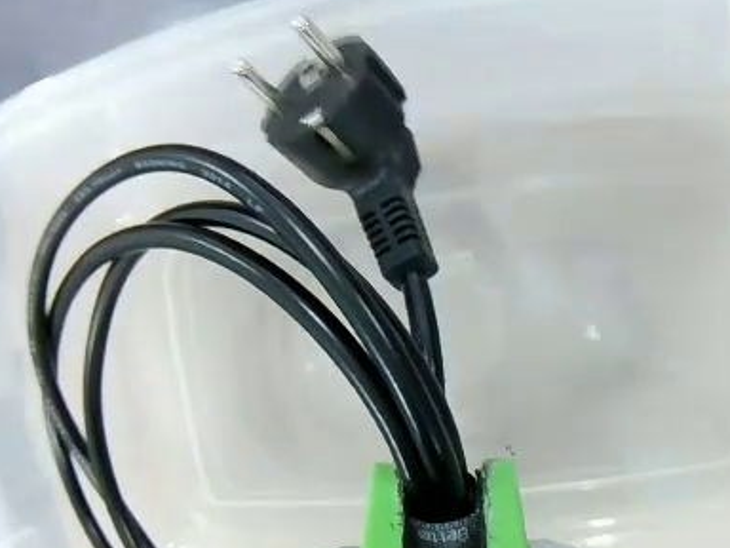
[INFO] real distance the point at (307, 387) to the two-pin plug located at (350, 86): 17.1 cm
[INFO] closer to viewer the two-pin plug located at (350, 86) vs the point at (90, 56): The two-pin plug located at (350, 86)
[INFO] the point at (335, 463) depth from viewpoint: 28.8 cm
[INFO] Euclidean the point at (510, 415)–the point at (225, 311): 12.8 cm
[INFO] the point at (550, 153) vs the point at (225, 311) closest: The point at (550, 153)
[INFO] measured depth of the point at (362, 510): 28.7 cm
